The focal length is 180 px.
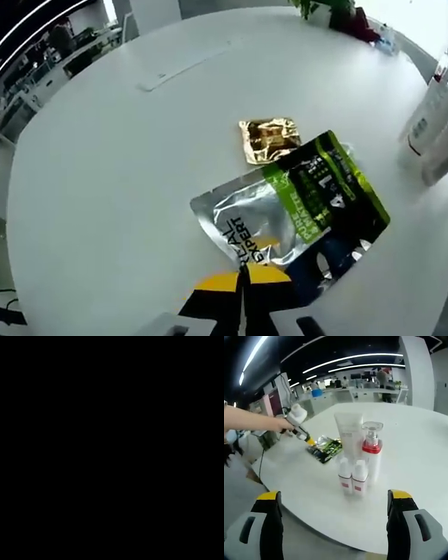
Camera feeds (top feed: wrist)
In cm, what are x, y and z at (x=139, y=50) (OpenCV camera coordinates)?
(-27.0, -38.1, 45.1)

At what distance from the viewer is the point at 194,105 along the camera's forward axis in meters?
0.231

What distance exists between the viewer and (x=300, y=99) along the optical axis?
22.5cm

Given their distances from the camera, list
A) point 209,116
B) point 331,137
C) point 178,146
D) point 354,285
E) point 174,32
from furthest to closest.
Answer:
point 174,32 → point 209,116 → point 178,146 → point 331,137 → point 354,285

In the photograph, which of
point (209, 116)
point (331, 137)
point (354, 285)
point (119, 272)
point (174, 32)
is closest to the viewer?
point (354, 285)

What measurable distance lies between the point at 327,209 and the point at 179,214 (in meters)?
0.126

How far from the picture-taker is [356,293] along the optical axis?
0.309 ft

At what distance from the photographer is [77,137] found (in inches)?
9.30

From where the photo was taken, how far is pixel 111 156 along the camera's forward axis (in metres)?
0.198

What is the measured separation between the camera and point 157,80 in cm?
29.0

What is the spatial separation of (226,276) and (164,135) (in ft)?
0.543

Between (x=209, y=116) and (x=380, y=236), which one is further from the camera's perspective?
(x=209, y=116)

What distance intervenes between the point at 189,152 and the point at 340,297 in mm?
198

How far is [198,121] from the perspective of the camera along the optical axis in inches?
8.34

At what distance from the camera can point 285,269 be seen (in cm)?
11.4

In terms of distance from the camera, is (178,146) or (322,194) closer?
(322,194)

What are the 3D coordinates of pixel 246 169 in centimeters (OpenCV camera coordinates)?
(2.0, 0.1, 16.9)

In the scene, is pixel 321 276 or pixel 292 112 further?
pixel 292 112

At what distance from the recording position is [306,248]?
0.120 meters

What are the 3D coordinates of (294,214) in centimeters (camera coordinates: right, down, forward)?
(5.5, 3.6, 13.2)

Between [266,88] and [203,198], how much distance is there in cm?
18.7

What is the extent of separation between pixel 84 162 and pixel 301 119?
0.291 metres

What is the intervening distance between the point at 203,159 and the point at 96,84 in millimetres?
426
